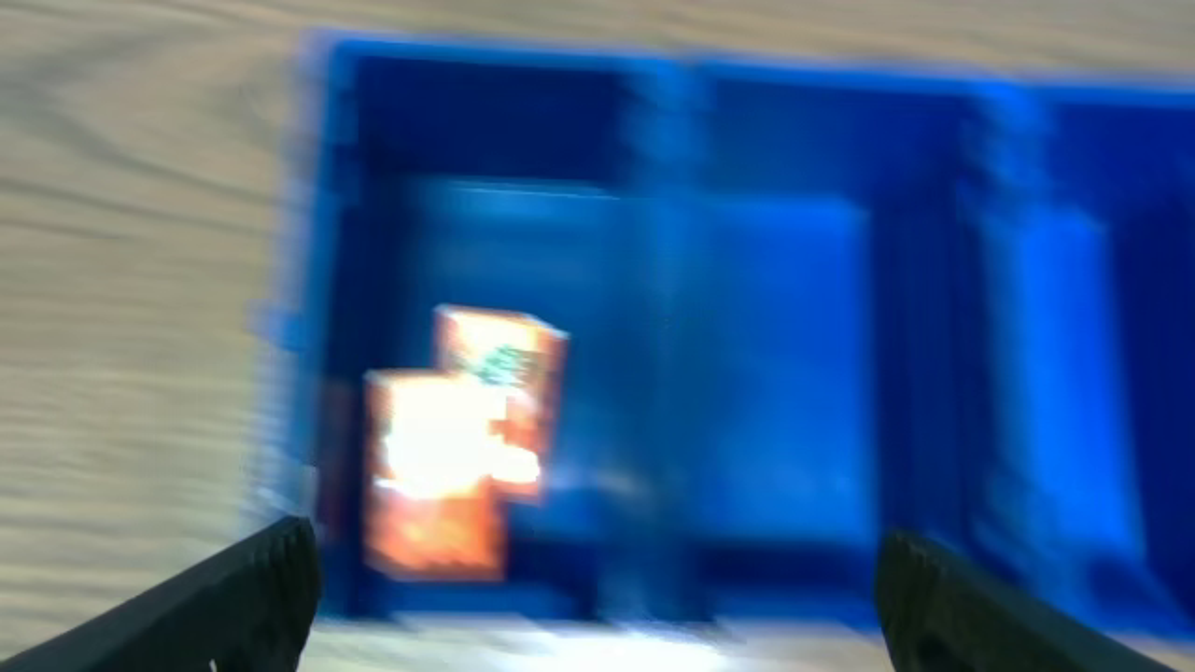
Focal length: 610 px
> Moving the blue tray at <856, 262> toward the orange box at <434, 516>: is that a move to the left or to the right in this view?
left
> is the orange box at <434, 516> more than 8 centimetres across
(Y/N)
N
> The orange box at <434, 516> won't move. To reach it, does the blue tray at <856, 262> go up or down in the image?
down
